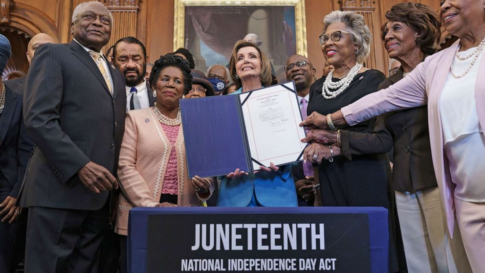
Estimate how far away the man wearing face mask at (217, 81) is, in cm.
567.2
